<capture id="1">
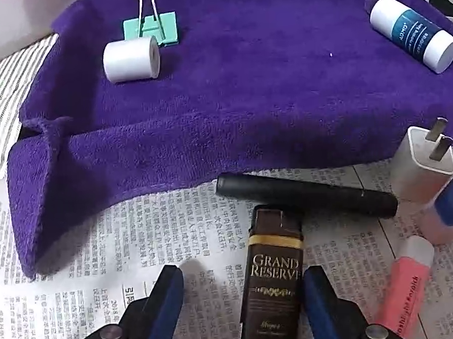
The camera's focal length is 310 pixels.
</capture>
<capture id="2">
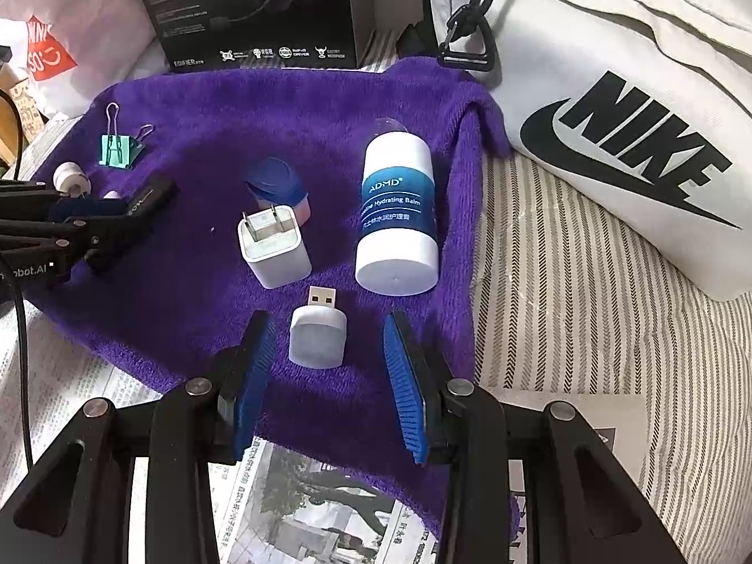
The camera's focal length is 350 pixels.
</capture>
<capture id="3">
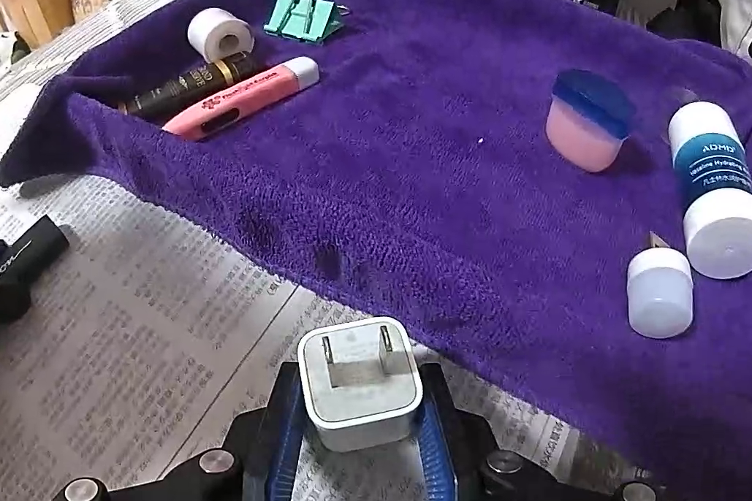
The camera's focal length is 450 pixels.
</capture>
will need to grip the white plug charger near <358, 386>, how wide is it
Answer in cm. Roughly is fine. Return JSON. {"result_cm": 3}
